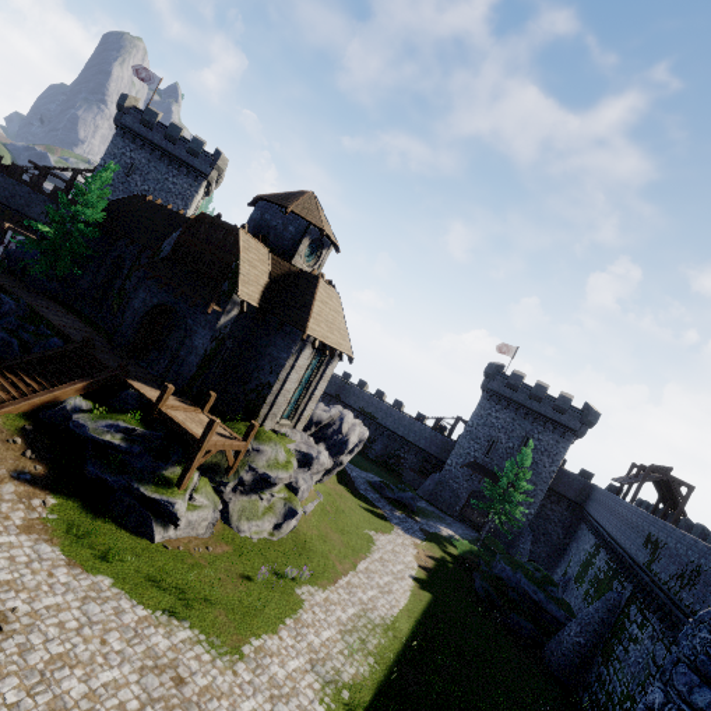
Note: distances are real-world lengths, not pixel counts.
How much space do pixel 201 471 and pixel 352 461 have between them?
1154 inches

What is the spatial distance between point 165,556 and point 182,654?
4.39 meters

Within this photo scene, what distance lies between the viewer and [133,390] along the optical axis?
20.3 m

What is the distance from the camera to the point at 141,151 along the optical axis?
45.0m

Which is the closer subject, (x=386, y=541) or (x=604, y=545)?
(x=386, y=541)

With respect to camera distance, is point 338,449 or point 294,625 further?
point 338,449

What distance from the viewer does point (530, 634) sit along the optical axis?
28473 mm

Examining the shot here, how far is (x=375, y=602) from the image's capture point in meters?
22.1

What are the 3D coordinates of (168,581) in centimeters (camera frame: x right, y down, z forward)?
(-656, 788, 1538)

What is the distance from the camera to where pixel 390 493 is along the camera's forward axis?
4083cm

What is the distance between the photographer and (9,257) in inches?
1098

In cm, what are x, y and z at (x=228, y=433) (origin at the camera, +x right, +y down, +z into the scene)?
(-610, 372, 2101)

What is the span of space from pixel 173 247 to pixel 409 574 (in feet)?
78.0

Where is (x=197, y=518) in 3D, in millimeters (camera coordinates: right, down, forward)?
(-6657, 6840, 18500)

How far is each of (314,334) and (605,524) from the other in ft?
90.3

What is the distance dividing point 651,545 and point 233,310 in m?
24.5

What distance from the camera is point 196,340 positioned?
22.3m

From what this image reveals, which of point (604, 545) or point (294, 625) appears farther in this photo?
point (604, 545)

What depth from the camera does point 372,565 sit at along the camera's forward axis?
85.0 ft

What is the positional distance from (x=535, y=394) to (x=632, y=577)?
24.7m

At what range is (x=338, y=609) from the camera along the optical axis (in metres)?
19.7

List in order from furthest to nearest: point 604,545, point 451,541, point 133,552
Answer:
1. point 451,541
2. point 604,545
3. point 133,552

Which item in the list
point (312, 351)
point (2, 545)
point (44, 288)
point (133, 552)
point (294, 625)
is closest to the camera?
point (2, 545)
